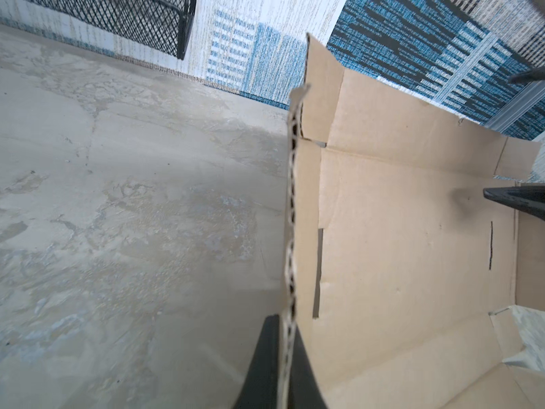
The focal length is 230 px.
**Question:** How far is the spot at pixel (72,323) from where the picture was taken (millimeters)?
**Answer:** 154 mm

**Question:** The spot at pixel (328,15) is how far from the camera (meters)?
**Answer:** 0.378 m

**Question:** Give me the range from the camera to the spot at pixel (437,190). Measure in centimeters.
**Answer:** 21.1 cm

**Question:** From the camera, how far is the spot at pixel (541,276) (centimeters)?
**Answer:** 26.5 cm

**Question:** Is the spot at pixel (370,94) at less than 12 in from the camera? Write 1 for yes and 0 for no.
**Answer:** 1

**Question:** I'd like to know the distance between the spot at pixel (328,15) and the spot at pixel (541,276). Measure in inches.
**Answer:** 18.0 in

